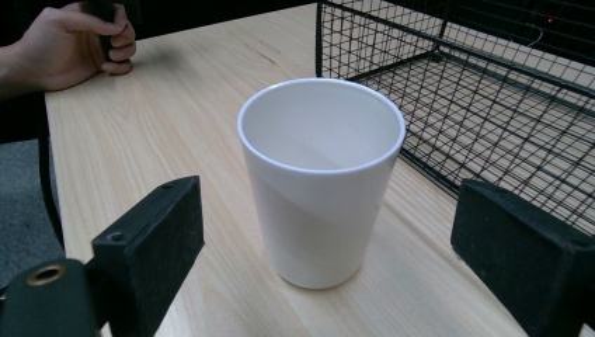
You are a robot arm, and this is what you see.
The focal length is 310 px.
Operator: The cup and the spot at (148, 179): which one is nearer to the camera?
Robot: the cup
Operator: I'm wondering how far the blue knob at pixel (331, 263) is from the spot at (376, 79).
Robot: can't see any blue knob
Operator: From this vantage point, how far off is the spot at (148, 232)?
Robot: 0.065 m
